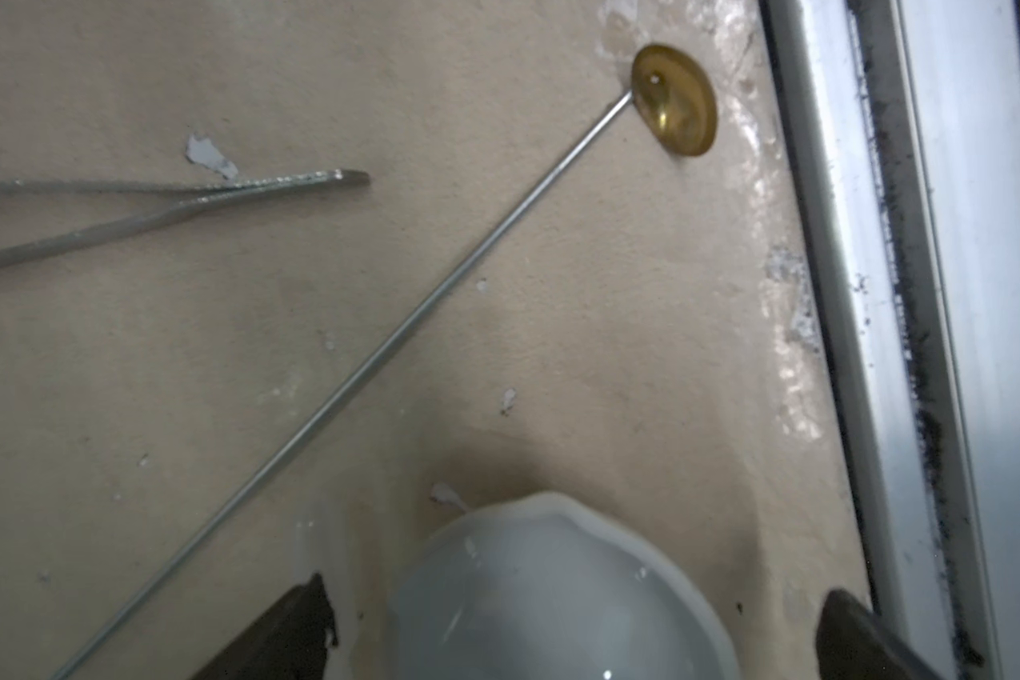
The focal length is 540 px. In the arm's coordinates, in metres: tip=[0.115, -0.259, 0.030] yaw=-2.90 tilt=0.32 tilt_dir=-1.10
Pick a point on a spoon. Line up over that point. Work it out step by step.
Spoon: at (368, 362)
Going straight down, the gripper lands at: (576, 544)
Offset right in the image ≈ -0.042 m
Offset up in the image ≈ 0.038 m
Image right, in the arm's axes = (cos(yaw), sin(yaw)) = (cos(-2.90), sin(-2.90)) = (-0.971, -0.239)
Image up, in the arm's axes = (-sin(yaw), cos(yaw)) = (0.239, -0.971)
Move = offset right · image right + offset up · image up = -0.042 · (-0.971, -0.239) + 0.038 · (0.239, -0.971) = (0.050, -0.027) m
Goal = tip + move = (0.115, -0.259) + (0.050, -0.027) = (0.165, -0.286) m
Distance to move = √(0.050² + (-0.027)²) = 0.057 m
Lined up before moving (within 0.02 m)? 0.057 ≥ 0.02, so no
